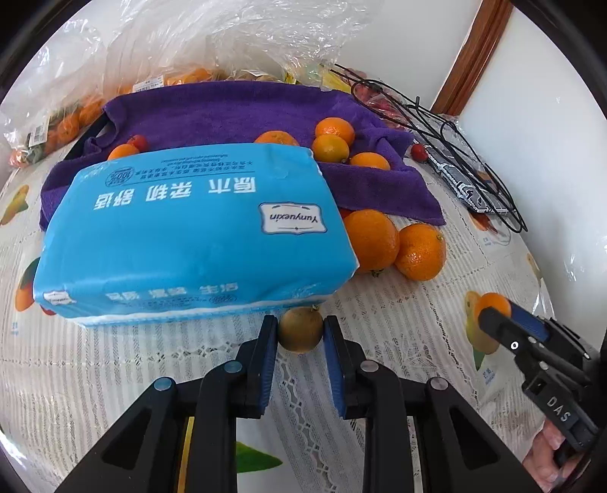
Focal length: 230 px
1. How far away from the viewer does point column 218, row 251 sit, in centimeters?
Measured from the camera, point column 218, row 251 is 8.0 centimeters away.
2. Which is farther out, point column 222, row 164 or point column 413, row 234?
Of point column 222, row 164 and point column 413, row 234, the one farther from the camera is point column 413, row 234.
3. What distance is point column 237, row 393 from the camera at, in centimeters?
In camera coordinates, point column 237, row 393 has a depth of 6.8 centimeters.
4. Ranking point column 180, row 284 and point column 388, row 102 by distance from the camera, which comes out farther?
Between point column 180, row 284 and point column 388, row 102, the one lying at greater depth is point column 388, row 102.
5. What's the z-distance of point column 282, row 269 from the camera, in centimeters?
By my estimate, point column 282, row 269 is 8.6 centimeters from the camera.
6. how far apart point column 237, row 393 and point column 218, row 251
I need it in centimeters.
Going straight from point column 237, row 393 to point column 218, row 251 covers 5.0 centimeters.
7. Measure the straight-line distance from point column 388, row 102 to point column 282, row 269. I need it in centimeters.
Point column 388, row 102 and point column 282, row 269 are 36.0 centimeters apart.
